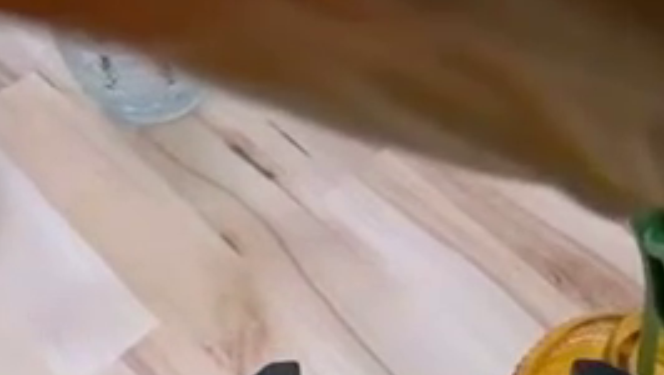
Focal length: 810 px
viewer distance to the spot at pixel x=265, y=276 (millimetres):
346
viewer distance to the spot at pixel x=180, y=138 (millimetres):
387
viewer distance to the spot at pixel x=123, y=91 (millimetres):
400
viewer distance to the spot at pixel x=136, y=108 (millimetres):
396
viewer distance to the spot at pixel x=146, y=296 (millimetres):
340
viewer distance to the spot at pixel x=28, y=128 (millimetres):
389
